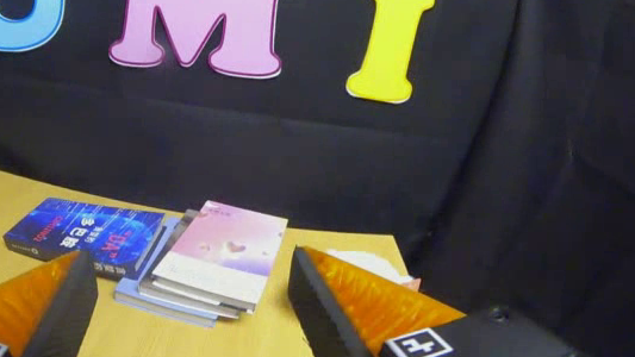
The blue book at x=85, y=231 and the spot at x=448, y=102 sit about 846 millimeters from each other.
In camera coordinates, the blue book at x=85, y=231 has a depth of 587 millimeters.
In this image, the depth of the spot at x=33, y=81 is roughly 688 millimeters.
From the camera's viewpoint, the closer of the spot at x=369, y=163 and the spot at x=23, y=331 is the spot at x=23, y=331.
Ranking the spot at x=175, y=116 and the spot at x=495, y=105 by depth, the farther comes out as the spot at x=495, y=105.
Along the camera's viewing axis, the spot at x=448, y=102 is 910 millimeters out.
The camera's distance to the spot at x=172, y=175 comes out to 868 millimeters.
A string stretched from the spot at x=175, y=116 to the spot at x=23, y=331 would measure 781 millimeters.
